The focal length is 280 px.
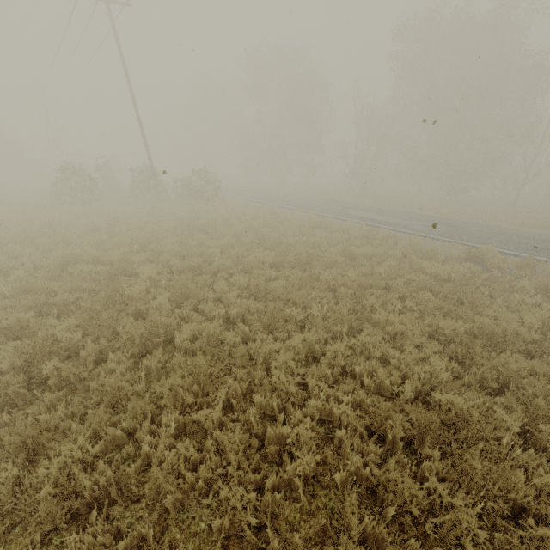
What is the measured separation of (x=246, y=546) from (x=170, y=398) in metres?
2.05

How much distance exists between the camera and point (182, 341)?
5668 millimetres

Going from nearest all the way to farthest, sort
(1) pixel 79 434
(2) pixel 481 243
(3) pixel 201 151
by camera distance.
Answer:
(1) pixel 79 434, (2) pixel 481 243, (3) pixel 201 151

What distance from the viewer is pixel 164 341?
605 cm

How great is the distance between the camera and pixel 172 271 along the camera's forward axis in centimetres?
965

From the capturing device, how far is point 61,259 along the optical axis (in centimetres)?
880

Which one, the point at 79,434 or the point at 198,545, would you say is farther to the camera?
the point at 79,434

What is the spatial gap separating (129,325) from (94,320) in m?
0.86

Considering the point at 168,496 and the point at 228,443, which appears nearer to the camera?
the point at 168,496

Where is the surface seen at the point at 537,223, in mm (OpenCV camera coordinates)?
(17229, -3356, 18047)

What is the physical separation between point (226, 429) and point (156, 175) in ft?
72.8

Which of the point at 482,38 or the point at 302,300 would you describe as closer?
the point at 302,300

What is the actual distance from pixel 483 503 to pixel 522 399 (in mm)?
2201

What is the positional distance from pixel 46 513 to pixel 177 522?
1326mm

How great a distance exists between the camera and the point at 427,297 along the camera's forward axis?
7375mm

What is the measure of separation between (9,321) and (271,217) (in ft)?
41.8

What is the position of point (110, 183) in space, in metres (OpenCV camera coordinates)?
(-13.81, -7.68, 23.08)

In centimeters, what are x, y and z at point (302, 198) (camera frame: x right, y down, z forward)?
(257, -700, 2530)

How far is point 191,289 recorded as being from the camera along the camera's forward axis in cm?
722

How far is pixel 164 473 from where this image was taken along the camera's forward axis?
332 centimetres

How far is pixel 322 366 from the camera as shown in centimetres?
503

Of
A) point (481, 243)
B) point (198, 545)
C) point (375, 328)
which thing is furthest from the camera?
point (481, 243)

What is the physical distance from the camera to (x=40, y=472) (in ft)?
9.68
